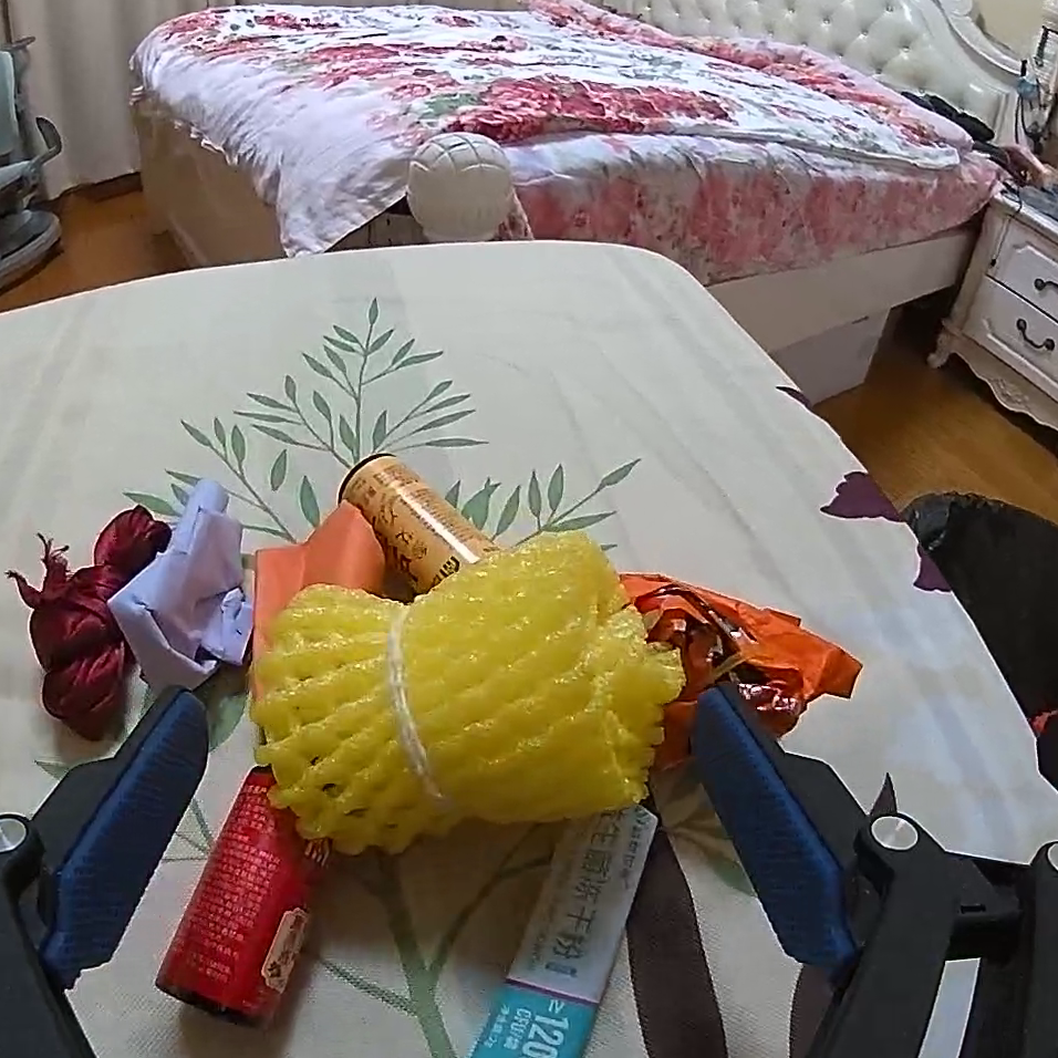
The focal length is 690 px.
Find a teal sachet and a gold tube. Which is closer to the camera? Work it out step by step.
Teal sachet: pixel (539, 1006), depth ≈ 10.4 cm
Gold tube: pixel (412, 536), depth ≈ 17.5 cm
Depths: 10.4 < 17.5
Closer to the camera: teal sachet
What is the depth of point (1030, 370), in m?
1.267
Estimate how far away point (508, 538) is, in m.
0.203
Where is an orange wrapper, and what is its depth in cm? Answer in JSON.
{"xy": [738, 641], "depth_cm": 12.8}
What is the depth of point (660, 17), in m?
2.116
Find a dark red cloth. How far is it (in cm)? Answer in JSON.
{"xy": [91, 630], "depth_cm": 15.0}
